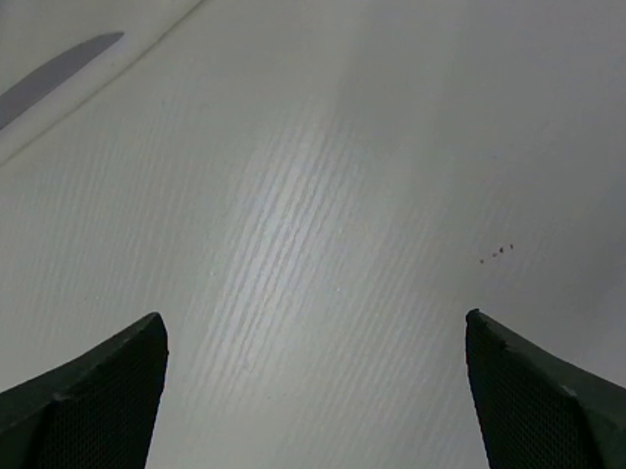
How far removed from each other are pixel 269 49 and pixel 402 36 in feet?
0.189

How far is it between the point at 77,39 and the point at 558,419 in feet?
0.905

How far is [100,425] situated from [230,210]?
16.5cm

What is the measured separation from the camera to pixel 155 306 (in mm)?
281

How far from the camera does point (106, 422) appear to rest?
10.6 centimetres

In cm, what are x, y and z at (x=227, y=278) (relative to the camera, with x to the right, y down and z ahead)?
(-3.9, 2.0, 26.6)

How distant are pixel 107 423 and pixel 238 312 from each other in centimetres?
15.9

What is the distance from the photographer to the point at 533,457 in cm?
10.1

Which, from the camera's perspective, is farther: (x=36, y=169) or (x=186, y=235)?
(x=36, y=169)

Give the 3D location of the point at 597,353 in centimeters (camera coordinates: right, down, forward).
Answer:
(10.7, 4.5, 21.4)

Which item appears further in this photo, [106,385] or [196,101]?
[196,101]

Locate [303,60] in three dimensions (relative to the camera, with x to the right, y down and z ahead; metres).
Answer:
(-0.004, -0.073, 0.245)

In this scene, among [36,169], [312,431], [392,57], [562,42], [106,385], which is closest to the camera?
[106,385]

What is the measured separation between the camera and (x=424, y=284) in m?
0.235

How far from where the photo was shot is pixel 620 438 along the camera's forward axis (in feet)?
0.237

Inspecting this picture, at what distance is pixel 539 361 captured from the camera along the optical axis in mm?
108

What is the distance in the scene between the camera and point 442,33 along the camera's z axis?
22.4 cm

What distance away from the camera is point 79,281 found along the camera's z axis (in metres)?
0.296

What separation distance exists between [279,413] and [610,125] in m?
0.180

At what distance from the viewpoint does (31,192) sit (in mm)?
302

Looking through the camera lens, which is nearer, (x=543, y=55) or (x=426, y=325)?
(x=543, y=55)

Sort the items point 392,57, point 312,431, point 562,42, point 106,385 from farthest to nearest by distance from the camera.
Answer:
point 312,431
point 392,57
point 562,42
point 106,385

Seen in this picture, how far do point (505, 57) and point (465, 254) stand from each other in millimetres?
76
